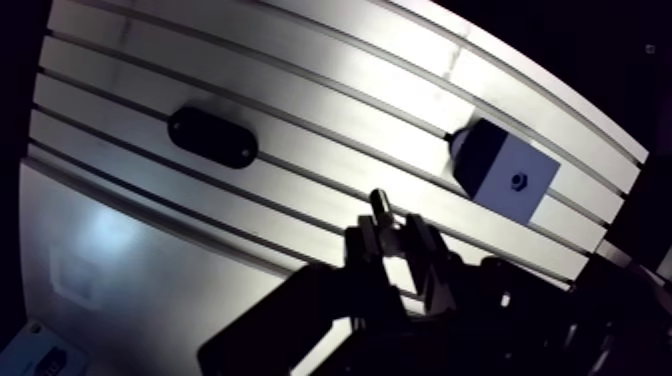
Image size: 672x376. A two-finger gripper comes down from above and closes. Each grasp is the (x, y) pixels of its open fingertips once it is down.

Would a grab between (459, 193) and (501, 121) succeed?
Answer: Yes

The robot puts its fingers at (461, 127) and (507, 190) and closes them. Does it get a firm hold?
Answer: No

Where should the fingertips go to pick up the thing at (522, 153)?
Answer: [[464, 197], [506, 122]]

